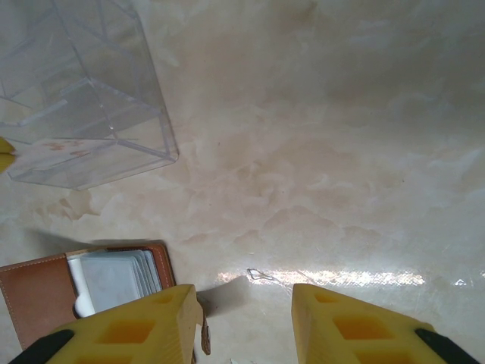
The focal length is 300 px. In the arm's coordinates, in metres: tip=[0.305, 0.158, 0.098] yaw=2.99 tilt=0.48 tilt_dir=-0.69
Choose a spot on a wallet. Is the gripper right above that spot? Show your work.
Wallet: pixel (31, 295)
Spot straight below the gripper: (305, 215)
Offset right in the image ≈ -0.228 m
Offset up in the image ≈ -0.093 m
Image right, in the arm's axes = (cos(yaw), sin(yaw)) = (cos(2.99), sin(2.99)) = (-0.989, 0.151)
Image up, in the arm's axes = (-sin(yaw), cos(yaw)) = (-0.151, -0.989)
Move = offset right · image right + offset up · image up = -0.228 · (-0.989, 0.151) + (-0.093) · (-0.151, -0.989) = (0.240, 0.058) m
Target = tip + move = (0.305, 0.158) + (0.240, 0.058) = (0.545, 0.216) m
Length of the move = √(0.240² + 0.058²) = 0.247 m
Lined up (within 0.02 m)? 0.247 ≥ 0.02, so no
